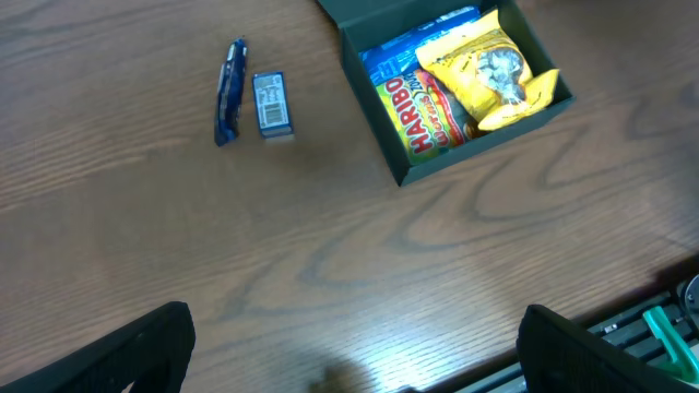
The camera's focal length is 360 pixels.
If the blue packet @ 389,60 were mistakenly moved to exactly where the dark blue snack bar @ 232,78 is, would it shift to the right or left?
left

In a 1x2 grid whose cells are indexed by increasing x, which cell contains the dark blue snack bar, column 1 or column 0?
column 0

